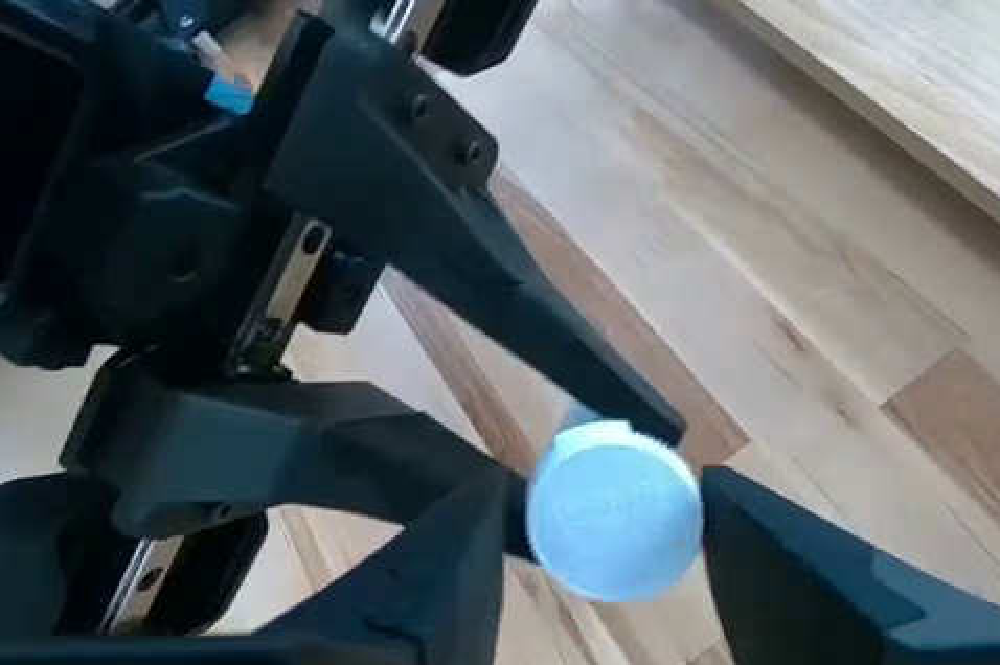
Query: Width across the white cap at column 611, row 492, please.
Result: 2.8 cm.
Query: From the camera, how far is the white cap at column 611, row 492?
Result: 10.3 cm.
